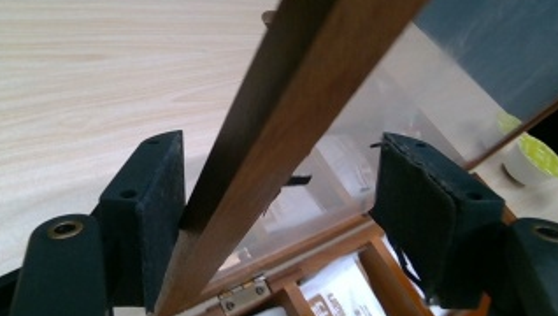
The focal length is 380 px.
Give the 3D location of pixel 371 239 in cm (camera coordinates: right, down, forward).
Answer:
(5.0, 4.5, 21.6)

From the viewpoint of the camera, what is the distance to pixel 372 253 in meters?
0.216

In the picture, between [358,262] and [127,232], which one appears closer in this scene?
[127,232]

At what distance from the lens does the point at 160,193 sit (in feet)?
0.254

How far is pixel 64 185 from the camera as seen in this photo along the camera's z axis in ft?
0.704

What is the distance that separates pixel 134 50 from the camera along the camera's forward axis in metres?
0.303

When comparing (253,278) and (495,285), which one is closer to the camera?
(495,285)

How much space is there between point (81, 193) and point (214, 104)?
126mm

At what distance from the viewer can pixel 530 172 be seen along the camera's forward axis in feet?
1.305

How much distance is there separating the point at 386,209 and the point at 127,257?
2.37 inches

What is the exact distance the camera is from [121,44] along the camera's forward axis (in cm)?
30.1

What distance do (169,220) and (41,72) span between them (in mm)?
233

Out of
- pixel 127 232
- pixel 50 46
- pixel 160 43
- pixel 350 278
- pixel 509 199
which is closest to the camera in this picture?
pixel 127 232

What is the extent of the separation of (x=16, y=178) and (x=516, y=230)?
234mm

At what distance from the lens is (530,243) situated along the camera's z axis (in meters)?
0.065

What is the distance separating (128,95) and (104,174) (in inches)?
2.83

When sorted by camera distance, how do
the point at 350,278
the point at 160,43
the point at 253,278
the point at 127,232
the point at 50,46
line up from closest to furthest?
the point at 127,232
the point at 253,278
the point at 350,278
the point at 50,46
the point at 160,43

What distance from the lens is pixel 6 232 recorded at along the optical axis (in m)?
0.188

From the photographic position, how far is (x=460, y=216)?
0.237 ft

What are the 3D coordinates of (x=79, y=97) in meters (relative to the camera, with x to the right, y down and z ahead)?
(-0.139, -0.042, 0.253)

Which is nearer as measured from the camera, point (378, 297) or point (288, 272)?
point (288, 272)

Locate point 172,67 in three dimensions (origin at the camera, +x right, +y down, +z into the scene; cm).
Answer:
(-8.9, -7.6, 31.0)
